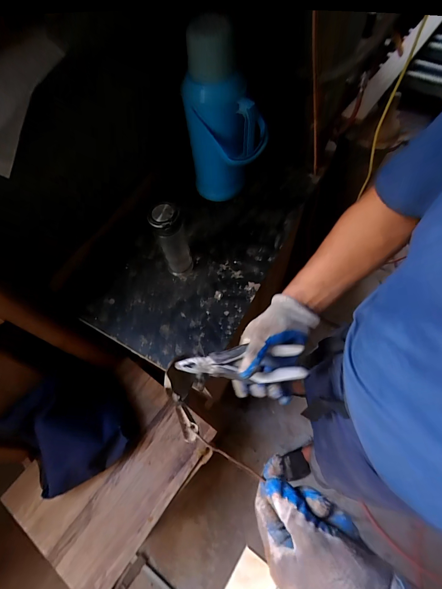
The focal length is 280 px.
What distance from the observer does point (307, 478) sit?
112.7 centimetres

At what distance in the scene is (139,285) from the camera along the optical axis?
2.378 feet

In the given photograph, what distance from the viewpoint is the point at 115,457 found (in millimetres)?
778

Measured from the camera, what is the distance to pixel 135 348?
661 millimetres

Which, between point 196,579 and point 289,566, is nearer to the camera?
point 289,566

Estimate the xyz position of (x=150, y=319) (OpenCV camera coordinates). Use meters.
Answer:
(-0.172, 0.060, 0.689)

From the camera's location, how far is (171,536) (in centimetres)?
104.9

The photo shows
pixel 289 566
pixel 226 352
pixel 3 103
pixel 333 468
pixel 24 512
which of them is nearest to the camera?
pixel 289 566

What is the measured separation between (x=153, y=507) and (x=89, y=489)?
0.605 feet

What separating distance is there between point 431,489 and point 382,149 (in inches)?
39.78

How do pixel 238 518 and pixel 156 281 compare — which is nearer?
pixel 156 281

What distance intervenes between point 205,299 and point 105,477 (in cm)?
58.7

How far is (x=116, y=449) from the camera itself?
30.10 inches

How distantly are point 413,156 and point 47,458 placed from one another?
93.3 cm

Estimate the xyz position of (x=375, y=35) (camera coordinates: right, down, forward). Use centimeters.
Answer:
(31.0, -51.9, 56.6)

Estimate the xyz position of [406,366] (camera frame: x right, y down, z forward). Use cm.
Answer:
(18.3, 7.1, 27.9)

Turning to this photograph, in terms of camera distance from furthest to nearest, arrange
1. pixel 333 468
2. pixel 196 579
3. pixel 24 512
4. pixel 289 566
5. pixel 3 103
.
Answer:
pixel 196 579
pixel 24 512
pixel 333 468
pixel 3 103
pixel 289 566

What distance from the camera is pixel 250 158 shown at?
67.4 cm

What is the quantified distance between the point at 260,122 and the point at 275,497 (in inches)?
27.38

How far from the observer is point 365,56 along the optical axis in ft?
1.978

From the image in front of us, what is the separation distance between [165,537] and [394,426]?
1.148 m

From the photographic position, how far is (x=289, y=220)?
0.775 meters

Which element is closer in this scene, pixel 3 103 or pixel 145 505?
pixel 3 103
